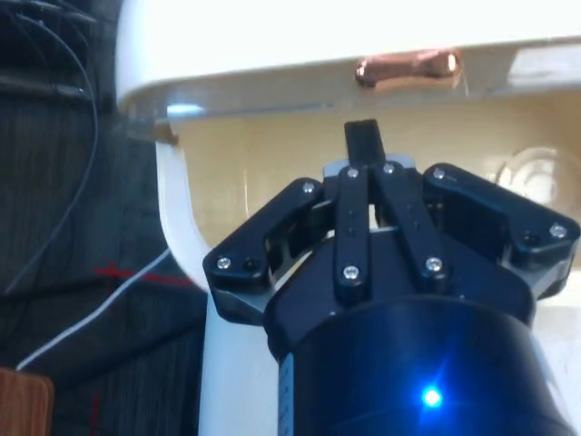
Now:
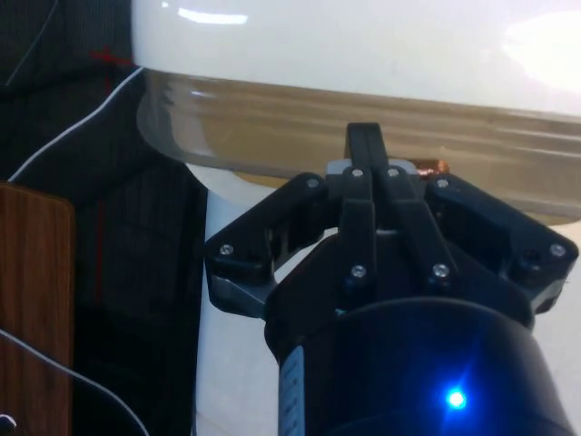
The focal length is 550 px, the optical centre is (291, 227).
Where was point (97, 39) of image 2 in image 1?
[103, 255]
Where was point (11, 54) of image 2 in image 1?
[17, 275]
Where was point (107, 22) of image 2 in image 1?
[114, 238]
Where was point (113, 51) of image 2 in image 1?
[118, 264]
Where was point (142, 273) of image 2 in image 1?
out of view
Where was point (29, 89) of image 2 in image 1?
[28, 296]
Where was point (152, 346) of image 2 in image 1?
out of view
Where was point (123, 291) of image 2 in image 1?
out of view
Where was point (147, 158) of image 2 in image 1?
[141, 344]
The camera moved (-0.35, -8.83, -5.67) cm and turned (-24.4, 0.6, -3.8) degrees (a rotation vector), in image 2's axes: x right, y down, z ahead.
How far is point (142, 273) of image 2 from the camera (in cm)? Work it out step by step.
Same point in image 1: out of view, so can't triangulate
Depth by eye ≈ 163.2 cm
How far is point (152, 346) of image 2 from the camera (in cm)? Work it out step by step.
Same point in image 1: out of view, so can't triangulate
Depth by eye ≈ 172.2 cm
